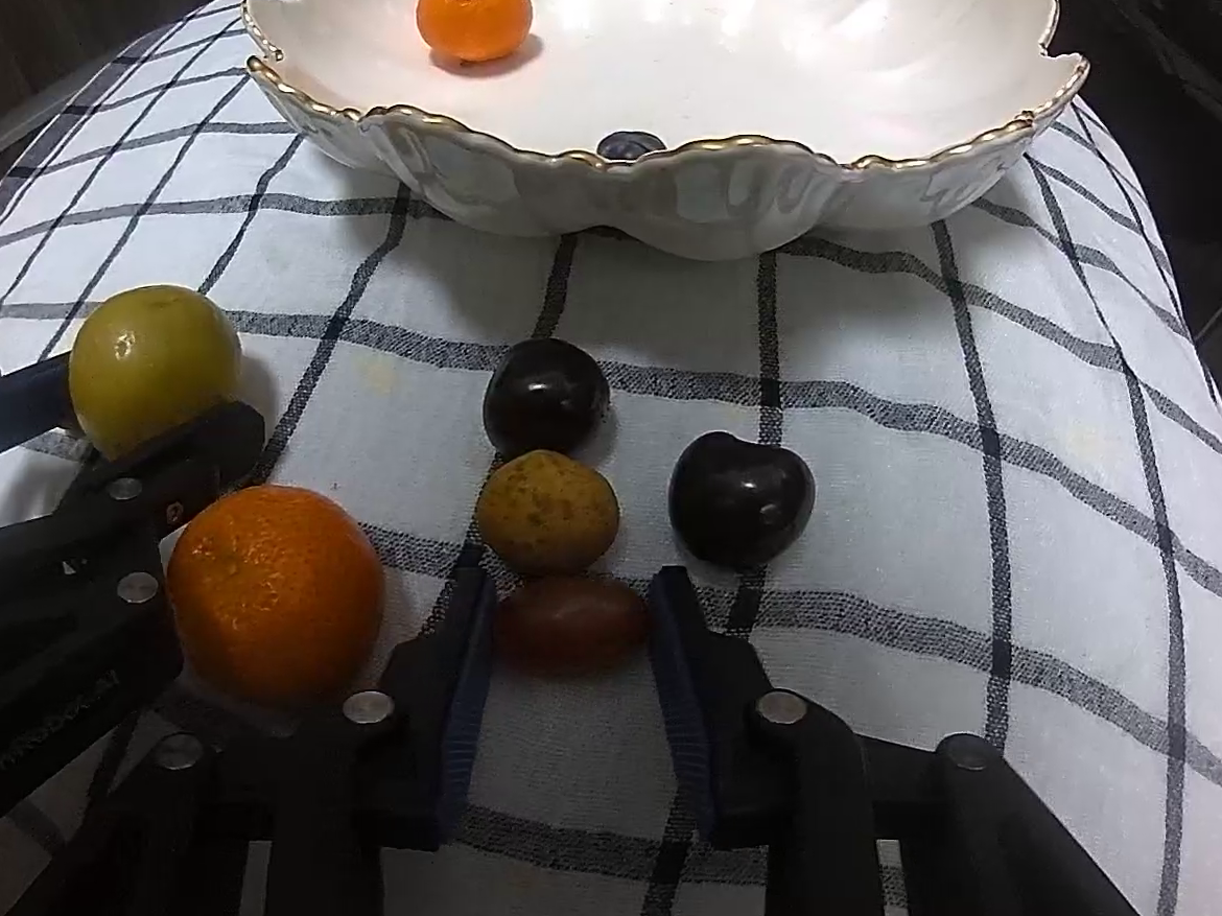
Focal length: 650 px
- the dark fruit at [738, 502] measured width: 28 mm
- the dark fruit at [738, 502] vs the small mandarin at [471, 17] closest: The dark fruit
